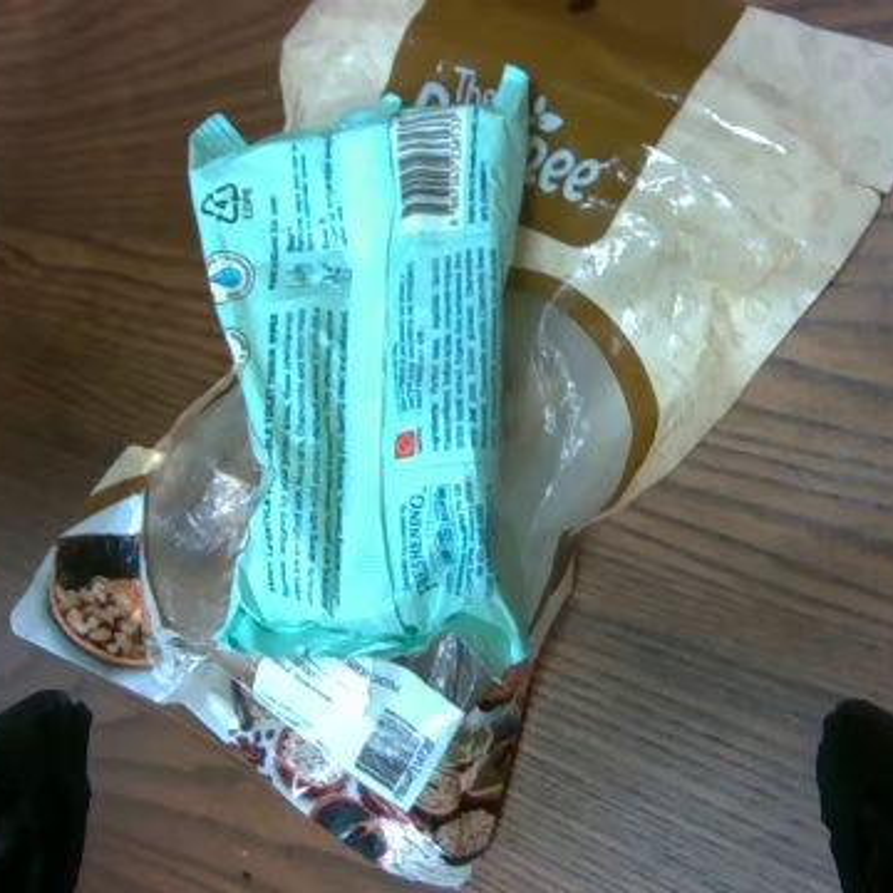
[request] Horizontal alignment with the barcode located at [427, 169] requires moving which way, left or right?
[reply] left
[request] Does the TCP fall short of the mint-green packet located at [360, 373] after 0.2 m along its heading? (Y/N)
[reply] N
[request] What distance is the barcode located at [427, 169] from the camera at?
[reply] around 0.166 m
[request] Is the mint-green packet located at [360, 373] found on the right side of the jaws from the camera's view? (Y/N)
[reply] N
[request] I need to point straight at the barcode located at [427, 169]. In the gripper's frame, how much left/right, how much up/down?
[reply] 0.010 m left and 0.053 m up
